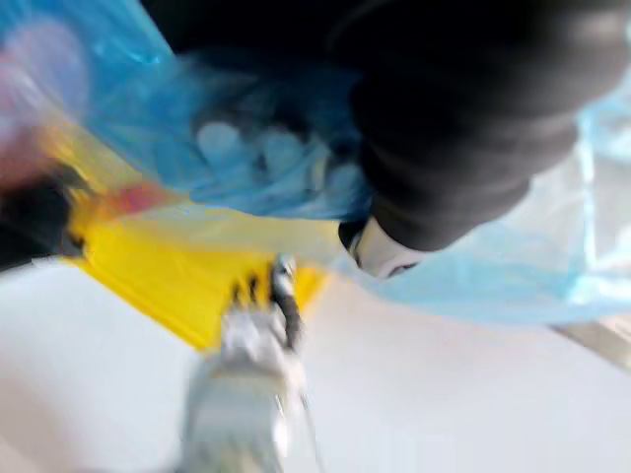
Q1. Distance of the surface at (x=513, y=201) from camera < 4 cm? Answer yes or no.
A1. no

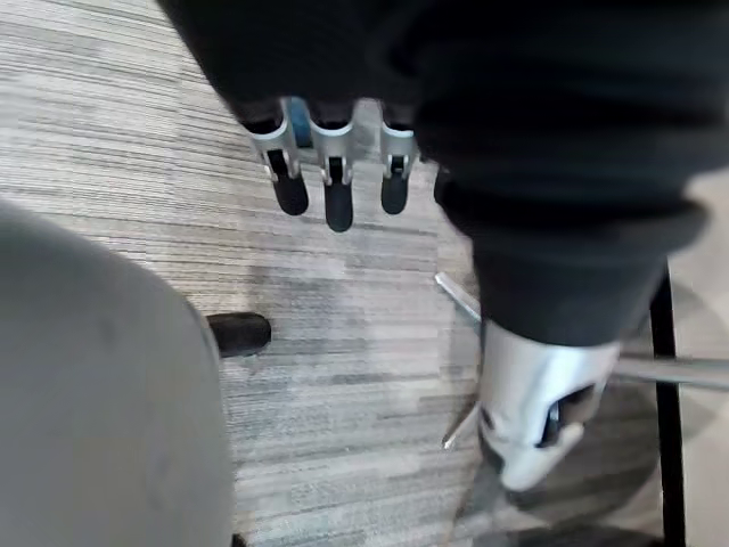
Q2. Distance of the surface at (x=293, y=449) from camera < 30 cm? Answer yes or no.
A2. no

